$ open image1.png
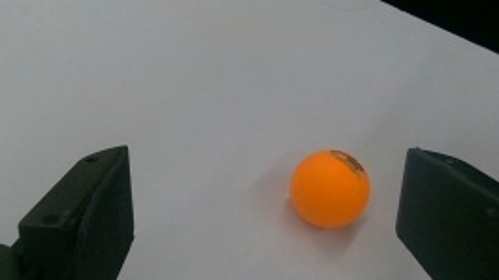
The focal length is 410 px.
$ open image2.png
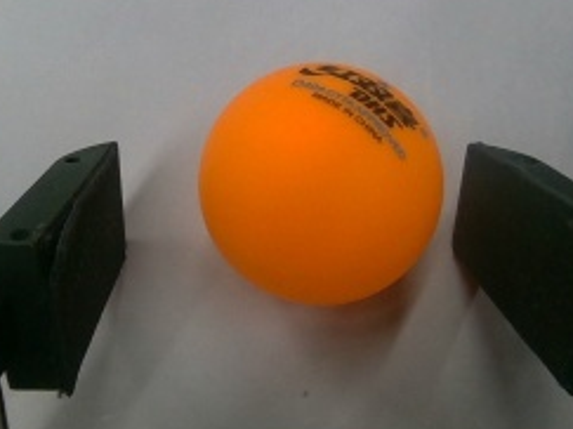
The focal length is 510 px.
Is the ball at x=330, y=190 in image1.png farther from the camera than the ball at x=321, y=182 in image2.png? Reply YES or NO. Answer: YES
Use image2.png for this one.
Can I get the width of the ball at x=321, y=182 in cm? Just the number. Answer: 3.7
